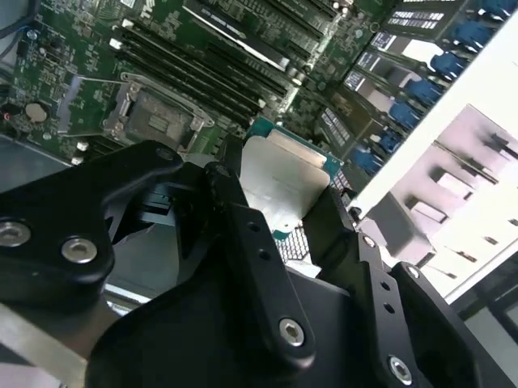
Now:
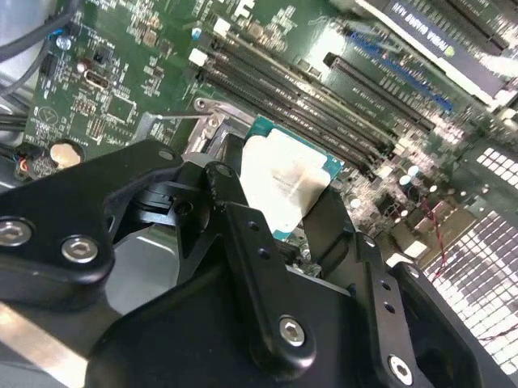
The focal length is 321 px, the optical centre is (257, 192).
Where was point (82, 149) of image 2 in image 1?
[48, 109]
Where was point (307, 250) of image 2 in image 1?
hidden
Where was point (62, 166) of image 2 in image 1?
[33, 119]
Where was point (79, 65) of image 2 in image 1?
[41, 49]
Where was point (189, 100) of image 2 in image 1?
[117, 74]
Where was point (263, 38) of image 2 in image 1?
[161, 32]
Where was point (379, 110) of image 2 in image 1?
[248, 81]
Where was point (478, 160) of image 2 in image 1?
[322, 117]
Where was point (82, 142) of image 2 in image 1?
[48, 103]
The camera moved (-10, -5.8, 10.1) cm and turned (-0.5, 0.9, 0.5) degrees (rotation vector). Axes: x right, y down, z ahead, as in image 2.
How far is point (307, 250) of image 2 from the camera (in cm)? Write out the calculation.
Match in image 1: hidden, so can't triangulate
Depth by eye ≈ 27.9 cm
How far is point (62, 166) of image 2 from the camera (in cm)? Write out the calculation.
Match in image 1: (33, 119)
Lens distortion: small
Corrected for the turn = (33, 119) rotated by (0.5, -0.9, -0.5) degrees = (24, 117)
Shift in y = 117 - 166 = -49 px
Pixels from centre = 117 - 192 = -75 px
Depth = (focal length * move down - pixels from centre * move ahead) / shift = (321 * (-5.8) - (-75) * 10.1) / (-49) = (-1861.8 - (-757.5)) / (-49) = -1104.3 / (-49) = 22.5 cm
